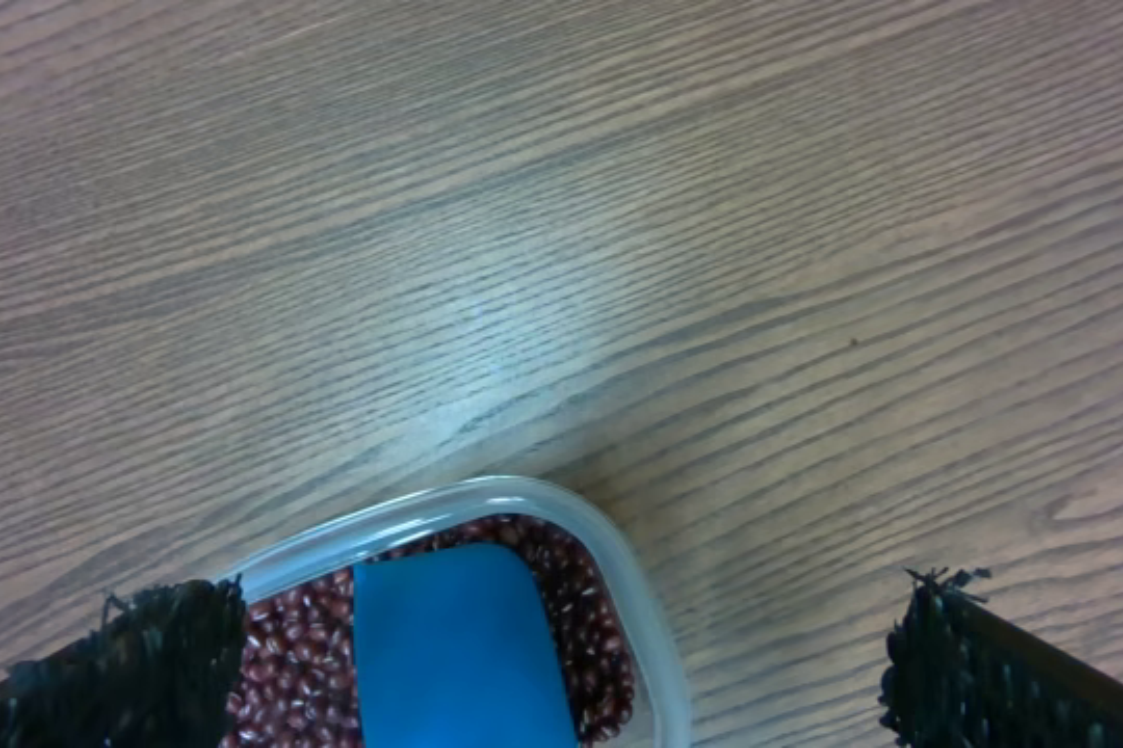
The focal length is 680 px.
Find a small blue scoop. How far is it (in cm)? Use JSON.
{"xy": [460, 678], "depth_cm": 15.9}
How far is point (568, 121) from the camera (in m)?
0.277
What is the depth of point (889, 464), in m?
0.271
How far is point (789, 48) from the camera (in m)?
0.281
